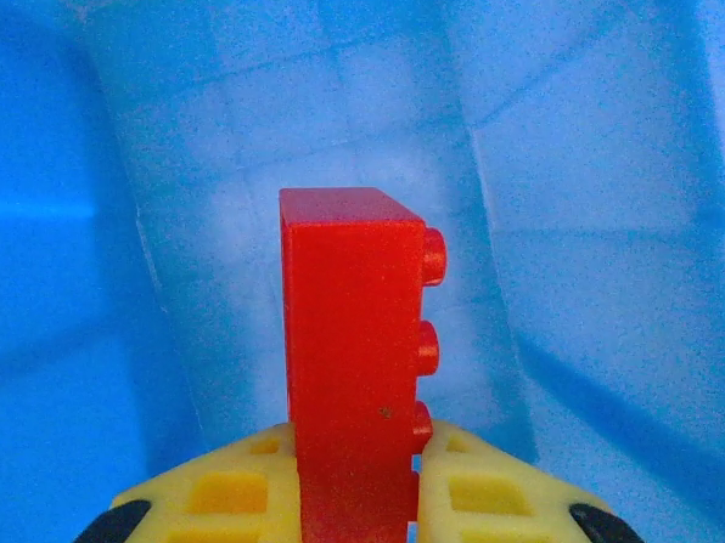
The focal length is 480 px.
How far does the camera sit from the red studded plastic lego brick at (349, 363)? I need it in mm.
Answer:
72 millimetres
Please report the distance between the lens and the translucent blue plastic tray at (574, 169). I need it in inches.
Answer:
4.4 inches
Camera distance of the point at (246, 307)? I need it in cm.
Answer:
18.0 centimetres
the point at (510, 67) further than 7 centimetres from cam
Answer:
yes
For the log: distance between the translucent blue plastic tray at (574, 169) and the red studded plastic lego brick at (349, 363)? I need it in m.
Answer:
0.076 metres
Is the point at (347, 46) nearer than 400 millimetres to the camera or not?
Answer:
yes
